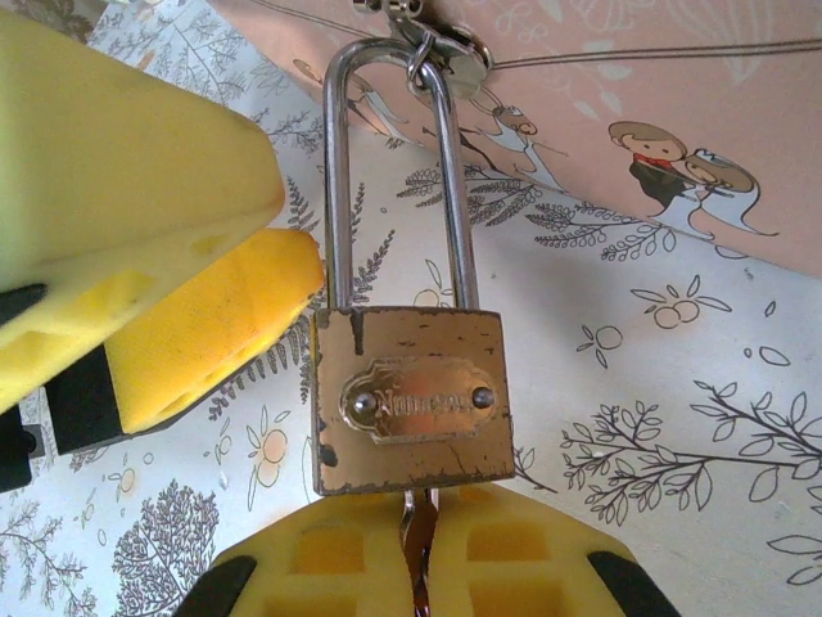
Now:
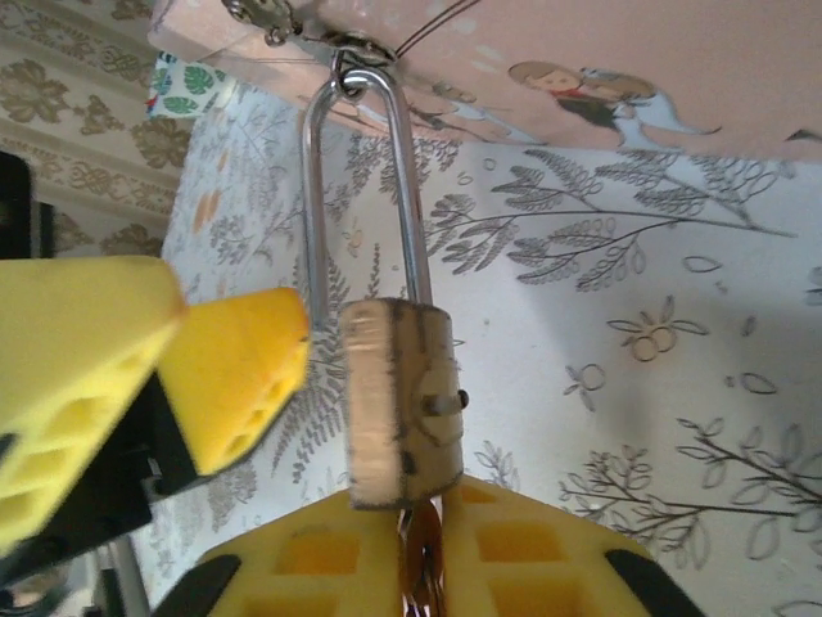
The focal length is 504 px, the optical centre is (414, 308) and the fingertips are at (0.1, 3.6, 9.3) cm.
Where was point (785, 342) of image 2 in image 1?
[802, 324]
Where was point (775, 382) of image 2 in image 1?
[789, 356]
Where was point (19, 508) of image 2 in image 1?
out of view
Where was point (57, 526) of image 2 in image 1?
out of view
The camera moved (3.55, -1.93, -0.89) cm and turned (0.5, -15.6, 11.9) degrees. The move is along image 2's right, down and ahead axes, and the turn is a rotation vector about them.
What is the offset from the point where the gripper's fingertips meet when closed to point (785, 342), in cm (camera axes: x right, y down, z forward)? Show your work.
In image 1: (802, 324)
Lens distortion: small
With the camera's turn undone = (802, 324) rotated by (-0.5, 15.6, -11.9) degrees = (1079, 211)
Disparity in x = 1079 - 785 = 294 px
Pixels from centre = 1079 - 414 = 665 px
Depth = (focal length * move right - pixels from centre * move ahead) / disparity = (504 * 3.55 - 665 * (-0.89)) / 294 = (1789.2 - (-591.85)) / 294 = 2381.05 / 294 = 8.1 cm
Right of the camera = (x - centre x) * depth / focal length = (785 - 414) * 8.1 / 504 = 6.0 cm
Down from the camera = (y - centre y) * depth / focal length = (342 - 308) * 8.1 / 504 = 0.5 cm
From the fingertips = (right, down, depth) - fingertips = (6.0, 0.5, 8.1) - (0.1, 3.6, 9.3) = (5.9, -3.1, -1.2) cm
Between the fingers? no
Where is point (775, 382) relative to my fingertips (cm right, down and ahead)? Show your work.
In image 1: (789, 356)
Lens distortion: small
With the camera's turn undone = (789, 356) rotated by (-0.5, 15.6, -11.9) degrees = (1068, 256)
Disparity in x = 1068 - 775 = 293 px
Pixels from centre = 1068 - 414 = 654 px
Depth = (focal length * move right - pixels from centre * move ahead) / disparity = (504 * 3.55 - 654 * (-0.89)) / 293 = (1789.2 - (-582.06)) / 293 = 2371.26 / 293 = 8.1 cm
Right of the camera = (x - centre x) * depth / focal length = (775 - 414) * 8.1 / 504 = 5.8 cm
Down from the camera = (y - centre y) * depth / focal length = (382 - 308) * 8.1 / 504 = 1.2 cm
From the fingertips = (right, down, depth) - fingertips = (5.8, 1.2, 8.1) - (0.1, 3.6, 9.3) = (5.7, -2.4, -1.2) cm
Between the fingers? no
